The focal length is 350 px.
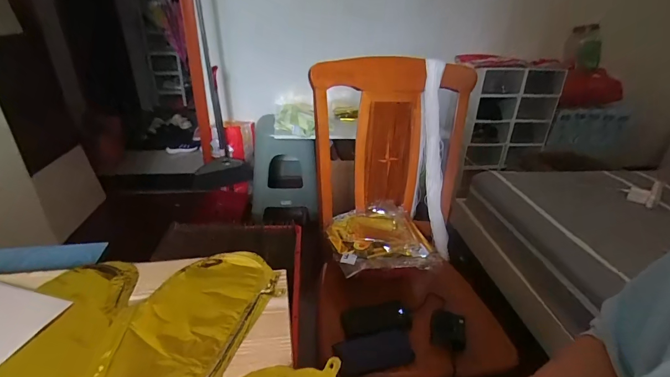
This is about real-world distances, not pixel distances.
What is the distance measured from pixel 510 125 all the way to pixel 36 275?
251.4cm

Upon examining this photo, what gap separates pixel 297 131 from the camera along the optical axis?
171.1cm

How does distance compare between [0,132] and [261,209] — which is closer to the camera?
[0,132]

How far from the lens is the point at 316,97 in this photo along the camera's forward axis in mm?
923

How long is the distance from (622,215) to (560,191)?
257 mm

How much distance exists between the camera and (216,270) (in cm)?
46.9

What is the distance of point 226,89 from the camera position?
2184mm

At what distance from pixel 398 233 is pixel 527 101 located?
6.193 feet

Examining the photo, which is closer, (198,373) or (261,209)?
(198,373)

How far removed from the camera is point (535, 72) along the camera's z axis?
240.2 centimetres

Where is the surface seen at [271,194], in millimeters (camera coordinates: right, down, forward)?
(-356, 32, 1936)

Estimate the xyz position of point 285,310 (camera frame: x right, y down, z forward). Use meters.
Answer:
(-0.060, 0.148, 0.423)

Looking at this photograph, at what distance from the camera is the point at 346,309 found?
0.837m

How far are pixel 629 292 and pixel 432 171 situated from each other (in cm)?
79.6

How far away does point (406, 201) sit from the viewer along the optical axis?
1.196 meters

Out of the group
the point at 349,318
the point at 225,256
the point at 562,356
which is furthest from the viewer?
the point at 349,318

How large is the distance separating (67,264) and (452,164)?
3.293 feet

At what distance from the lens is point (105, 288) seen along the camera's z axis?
447 millimetres

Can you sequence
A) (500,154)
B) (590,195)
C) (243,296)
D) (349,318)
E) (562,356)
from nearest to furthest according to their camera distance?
(562,356), (243,296), (349,318), (590,195), (500,154)

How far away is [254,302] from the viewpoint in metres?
0.421

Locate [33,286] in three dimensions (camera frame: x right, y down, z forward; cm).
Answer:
(-38.1, 12.4, 44.0)

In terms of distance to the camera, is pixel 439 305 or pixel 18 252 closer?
pixel 18 252

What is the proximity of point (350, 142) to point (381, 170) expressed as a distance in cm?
77.2
